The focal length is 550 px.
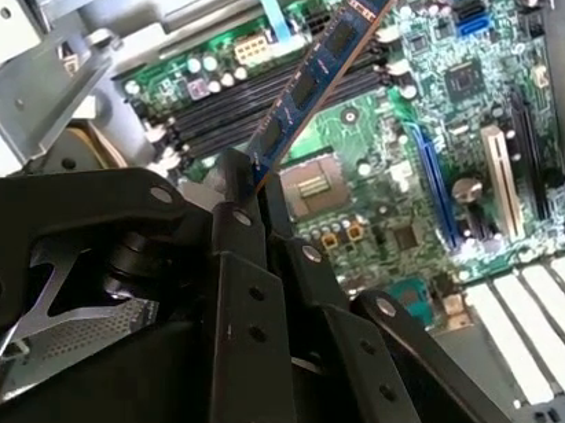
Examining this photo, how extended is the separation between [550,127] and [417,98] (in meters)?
0.091

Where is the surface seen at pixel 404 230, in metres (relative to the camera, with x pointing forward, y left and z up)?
(0.400, -0.086, -0.013)

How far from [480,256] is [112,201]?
1.208ft

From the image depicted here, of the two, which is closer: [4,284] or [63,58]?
[4,284]

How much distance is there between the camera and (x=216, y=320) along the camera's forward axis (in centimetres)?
8.0

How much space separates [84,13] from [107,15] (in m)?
0.014

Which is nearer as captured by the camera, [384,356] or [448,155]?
[384,356]

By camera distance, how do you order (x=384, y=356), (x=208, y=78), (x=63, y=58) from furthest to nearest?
(x=208, y=78), (x=63, y=58), (x=384, y=356)

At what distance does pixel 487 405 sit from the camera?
3.99 inches

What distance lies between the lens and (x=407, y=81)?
324 millimetres

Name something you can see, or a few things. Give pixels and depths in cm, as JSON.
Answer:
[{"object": "green motherboard", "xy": [392, 135], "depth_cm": 36.3}, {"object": "ram", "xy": [316, 80], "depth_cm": 14.2}]

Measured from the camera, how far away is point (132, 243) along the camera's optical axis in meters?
0.101

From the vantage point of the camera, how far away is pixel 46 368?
27.0 cm

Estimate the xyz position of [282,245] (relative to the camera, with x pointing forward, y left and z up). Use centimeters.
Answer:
(12.1, 0.0, -0.7)

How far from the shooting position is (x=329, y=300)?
11.0cm

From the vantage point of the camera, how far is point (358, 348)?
0.091 metres

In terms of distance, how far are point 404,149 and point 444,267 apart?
4.17 inches

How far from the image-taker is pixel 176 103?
340 mm
